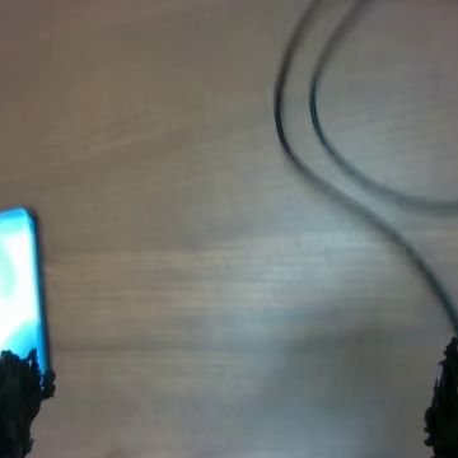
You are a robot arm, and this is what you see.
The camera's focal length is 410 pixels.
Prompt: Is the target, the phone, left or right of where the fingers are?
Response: left

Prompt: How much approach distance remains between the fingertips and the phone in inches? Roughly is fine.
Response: 10

